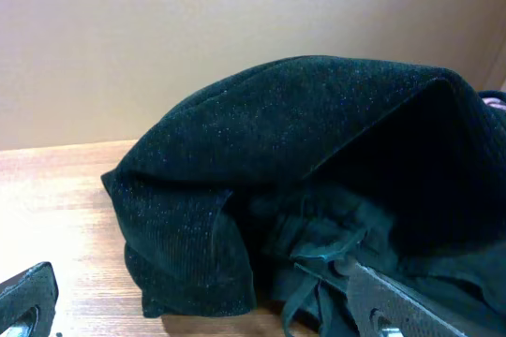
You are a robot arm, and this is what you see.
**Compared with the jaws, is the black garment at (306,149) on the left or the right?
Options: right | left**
right

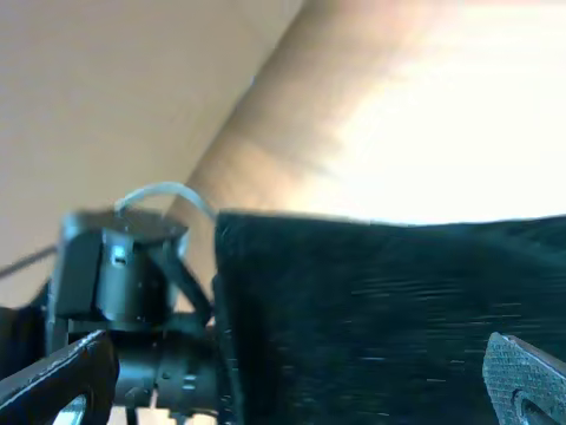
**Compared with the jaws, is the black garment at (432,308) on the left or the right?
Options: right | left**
right

